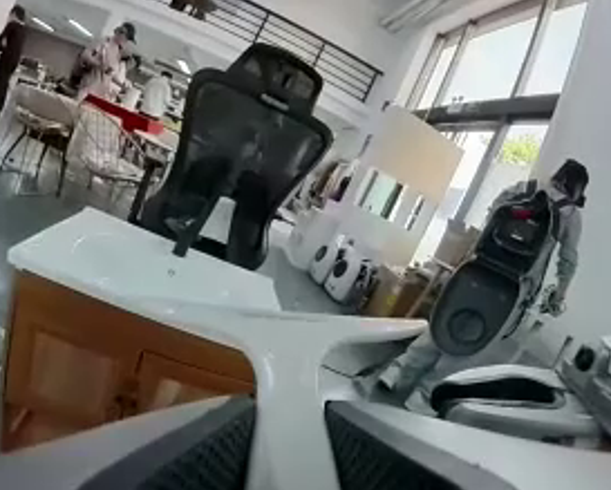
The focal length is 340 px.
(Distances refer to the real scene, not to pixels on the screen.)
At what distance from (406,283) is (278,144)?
1868 millimetres

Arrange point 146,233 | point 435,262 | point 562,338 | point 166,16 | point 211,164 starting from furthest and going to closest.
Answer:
1. point 166,16
2. point 435,262
3. point 562,338
4. point 211,164
5. point 146,233

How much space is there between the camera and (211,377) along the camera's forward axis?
2.226 ft

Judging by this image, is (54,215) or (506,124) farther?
(506,124)

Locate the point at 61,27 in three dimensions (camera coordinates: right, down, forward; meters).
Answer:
(-4.536, -4.087, 4.779)

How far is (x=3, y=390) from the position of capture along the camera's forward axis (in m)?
0.58

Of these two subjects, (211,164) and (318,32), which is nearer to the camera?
(211,164)

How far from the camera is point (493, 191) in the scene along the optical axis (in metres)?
3.46

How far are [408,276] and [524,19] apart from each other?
13.573ft

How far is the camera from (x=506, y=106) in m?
3.49

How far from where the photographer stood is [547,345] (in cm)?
169.0

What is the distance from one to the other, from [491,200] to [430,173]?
734 mm

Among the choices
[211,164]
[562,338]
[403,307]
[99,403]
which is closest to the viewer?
[99,403]

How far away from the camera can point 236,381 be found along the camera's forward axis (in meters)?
0.69

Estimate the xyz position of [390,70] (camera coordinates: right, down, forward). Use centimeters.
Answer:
(176.7, -357.0, 638.6)

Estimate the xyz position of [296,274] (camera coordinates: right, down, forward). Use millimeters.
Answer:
(-90, 297, 3428)

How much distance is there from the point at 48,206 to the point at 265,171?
5.490 feet

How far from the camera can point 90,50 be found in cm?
286.9

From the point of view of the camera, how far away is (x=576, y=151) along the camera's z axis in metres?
2.25

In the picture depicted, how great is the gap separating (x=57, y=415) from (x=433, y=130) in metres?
3.70

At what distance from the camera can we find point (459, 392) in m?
0.22

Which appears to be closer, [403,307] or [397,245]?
[403,307]

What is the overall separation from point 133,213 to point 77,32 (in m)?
6.37
